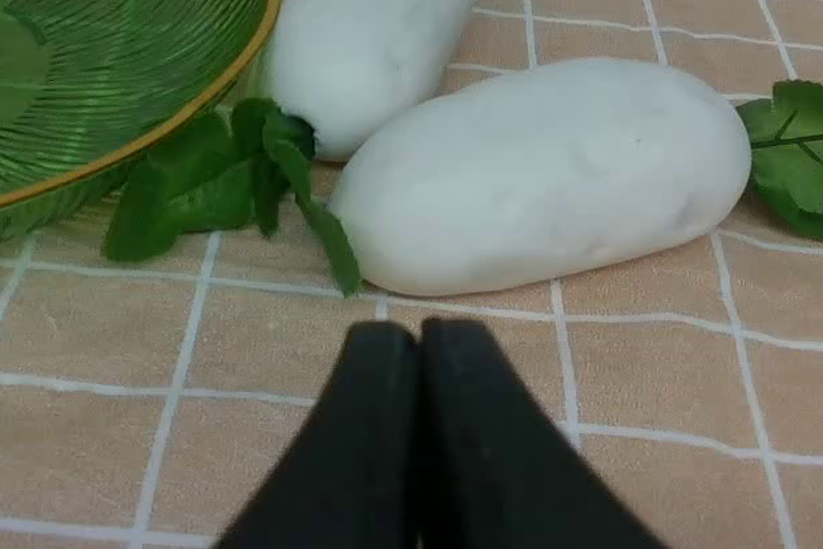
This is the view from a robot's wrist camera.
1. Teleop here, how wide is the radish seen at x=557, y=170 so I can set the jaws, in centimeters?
roughly 5.4 centimeters
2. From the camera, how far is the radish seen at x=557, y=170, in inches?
roughly 11.7 inches
